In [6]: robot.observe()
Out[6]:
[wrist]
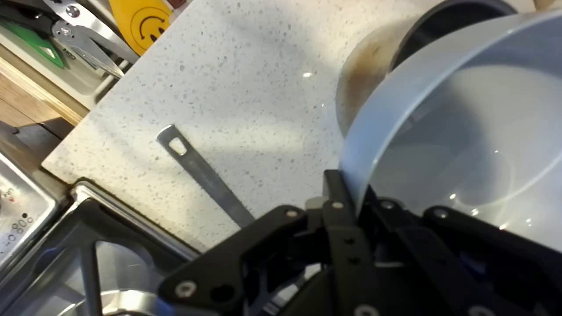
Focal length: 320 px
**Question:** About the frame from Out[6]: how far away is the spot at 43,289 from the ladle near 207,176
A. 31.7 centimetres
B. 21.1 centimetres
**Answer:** B

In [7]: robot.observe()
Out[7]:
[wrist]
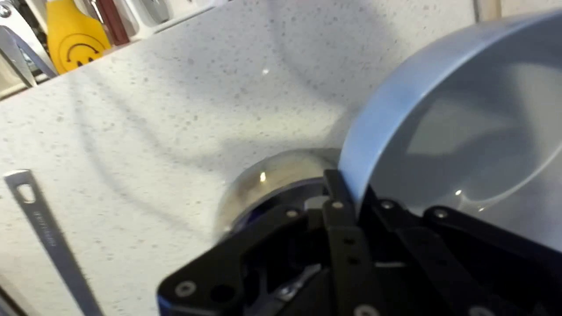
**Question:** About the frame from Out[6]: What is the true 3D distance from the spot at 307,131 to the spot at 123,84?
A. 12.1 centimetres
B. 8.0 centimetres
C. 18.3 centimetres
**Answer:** C

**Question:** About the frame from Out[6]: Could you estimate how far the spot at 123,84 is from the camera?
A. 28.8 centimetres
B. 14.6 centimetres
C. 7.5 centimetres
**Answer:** A

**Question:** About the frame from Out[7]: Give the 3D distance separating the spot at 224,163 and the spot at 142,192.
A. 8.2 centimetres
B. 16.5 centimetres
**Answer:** A

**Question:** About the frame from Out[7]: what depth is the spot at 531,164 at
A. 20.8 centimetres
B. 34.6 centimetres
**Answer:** A

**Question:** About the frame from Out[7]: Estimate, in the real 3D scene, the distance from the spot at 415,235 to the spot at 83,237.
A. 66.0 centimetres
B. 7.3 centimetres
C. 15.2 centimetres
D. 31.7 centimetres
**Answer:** D

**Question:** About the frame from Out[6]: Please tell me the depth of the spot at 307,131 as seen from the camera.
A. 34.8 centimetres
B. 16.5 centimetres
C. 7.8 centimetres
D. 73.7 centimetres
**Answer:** A

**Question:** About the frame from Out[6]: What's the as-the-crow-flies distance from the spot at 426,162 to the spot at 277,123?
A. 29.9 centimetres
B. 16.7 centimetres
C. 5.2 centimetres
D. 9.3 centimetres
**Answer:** B

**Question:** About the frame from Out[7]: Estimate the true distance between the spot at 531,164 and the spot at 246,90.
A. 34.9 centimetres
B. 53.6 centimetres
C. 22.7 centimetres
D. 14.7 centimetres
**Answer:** C

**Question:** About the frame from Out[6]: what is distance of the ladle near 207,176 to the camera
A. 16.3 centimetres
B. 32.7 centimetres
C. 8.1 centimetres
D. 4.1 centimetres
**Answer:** B

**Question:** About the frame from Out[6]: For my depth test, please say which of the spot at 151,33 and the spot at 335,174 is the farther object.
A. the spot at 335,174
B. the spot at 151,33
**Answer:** B

